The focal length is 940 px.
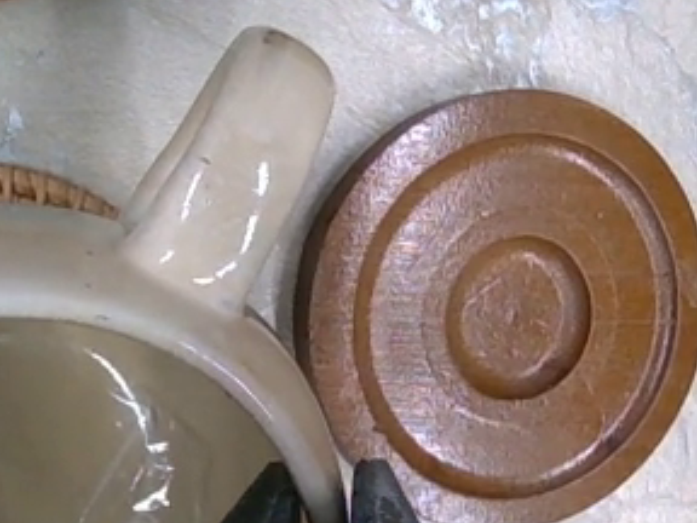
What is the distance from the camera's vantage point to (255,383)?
125 mm

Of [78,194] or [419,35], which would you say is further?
[419,35]

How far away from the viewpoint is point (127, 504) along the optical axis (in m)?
0.200

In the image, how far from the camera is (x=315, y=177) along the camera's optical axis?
8.66 inches

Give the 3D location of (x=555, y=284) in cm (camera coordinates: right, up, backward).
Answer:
(5.2, -0.6, -23.5)

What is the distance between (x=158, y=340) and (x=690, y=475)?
196mm

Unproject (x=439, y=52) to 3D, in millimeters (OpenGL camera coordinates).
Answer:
(22, 50, -228)

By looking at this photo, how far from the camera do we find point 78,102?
202 millimetres

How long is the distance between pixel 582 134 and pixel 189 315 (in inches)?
5.37

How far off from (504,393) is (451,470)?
0.077 feet

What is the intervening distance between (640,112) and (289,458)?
0.160 meters

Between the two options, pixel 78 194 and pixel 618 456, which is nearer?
pixel 78 194

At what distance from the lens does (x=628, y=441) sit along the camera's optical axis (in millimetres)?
242

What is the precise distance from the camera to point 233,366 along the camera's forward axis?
4.87 inches

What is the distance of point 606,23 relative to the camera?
0.242 meters

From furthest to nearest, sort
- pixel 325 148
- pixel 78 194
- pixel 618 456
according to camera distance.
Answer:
pixel 618 456 → pixel 325 148 → pixel 78 194

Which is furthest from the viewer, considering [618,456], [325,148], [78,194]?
[618,456]

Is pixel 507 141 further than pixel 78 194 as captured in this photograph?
Yes

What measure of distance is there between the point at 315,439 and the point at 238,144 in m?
0.042

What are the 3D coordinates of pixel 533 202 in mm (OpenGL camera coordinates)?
(45, 14, -229)

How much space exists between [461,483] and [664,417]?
6.0 cm

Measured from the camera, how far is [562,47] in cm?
23.8

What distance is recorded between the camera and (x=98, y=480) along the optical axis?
0.198 m
